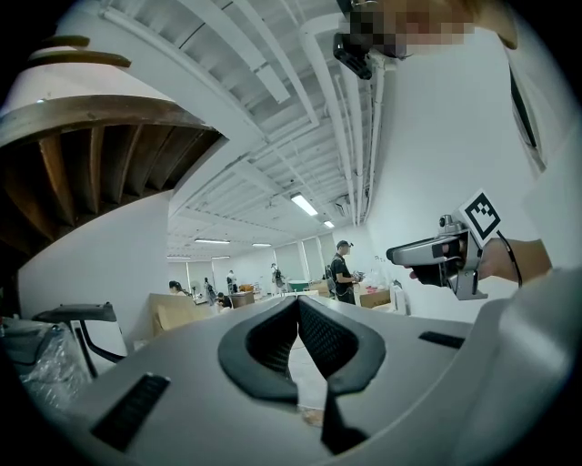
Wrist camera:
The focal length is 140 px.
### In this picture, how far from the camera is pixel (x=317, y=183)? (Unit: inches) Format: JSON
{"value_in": 96.8}

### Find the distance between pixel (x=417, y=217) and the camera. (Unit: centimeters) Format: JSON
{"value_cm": 112.6}

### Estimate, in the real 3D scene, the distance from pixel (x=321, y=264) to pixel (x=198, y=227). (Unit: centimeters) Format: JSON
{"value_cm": 432.9}

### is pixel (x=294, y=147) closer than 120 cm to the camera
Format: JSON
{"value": false}

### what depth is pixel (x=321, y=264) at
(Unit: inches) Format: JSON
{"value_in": 202.6}

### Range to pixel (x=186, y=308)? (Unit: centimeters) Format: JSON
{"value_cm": 104.4}

